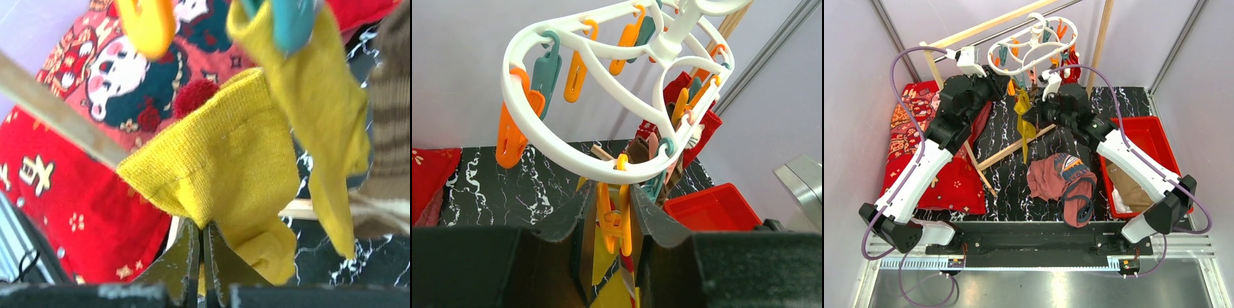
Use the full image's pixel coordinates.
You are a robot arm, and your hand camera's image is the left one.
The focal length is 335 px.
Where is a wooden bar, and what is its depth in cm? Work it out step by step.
Location: (16, 81)
Endpoints: (10, 99), (30, 74)
Size in the image = sqrt((30 - 10)^2 + (99 - 74)^2) = 32 px
True size ≈ 2.5 cm
Depth = focal length * true size / size in the image = 335 * 2.5 / 32 = 26.2 cm
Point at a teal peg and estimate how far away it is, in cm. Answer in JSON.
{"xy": [292, 4], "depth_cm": 10.2}
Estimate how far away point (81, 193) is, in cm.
44.8
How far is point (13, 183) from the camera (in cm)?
52.1
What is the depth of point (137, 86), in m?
0.45
